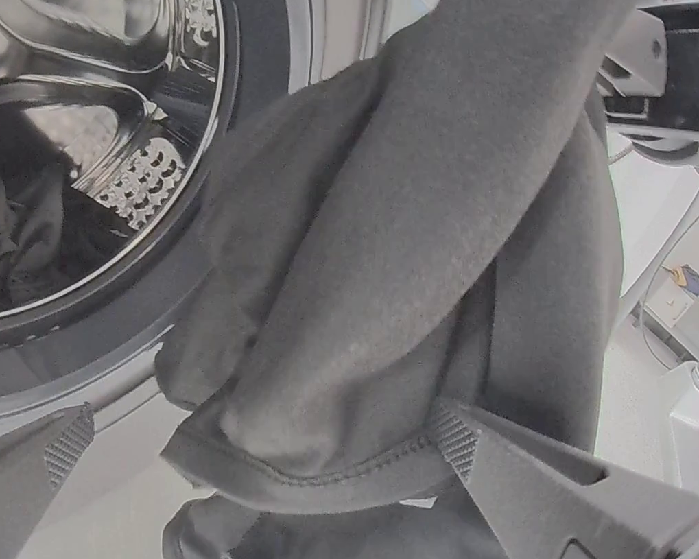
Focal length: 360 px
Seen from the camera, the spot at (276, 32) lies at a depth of 16 cm.
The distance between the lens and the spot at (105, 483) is 33 cm.
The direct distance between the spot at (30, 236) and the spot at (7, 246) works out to 2 cm.
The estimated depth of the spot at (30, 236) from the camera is 20 cm.
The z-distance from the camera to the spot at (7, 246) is 19 cm.
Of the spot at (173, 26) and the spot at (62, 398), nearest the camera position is the spot at (62, 398).
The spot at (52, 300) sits 21 cm from the camera.
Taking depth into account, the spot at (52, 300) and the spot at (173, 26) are 37 cm apart.
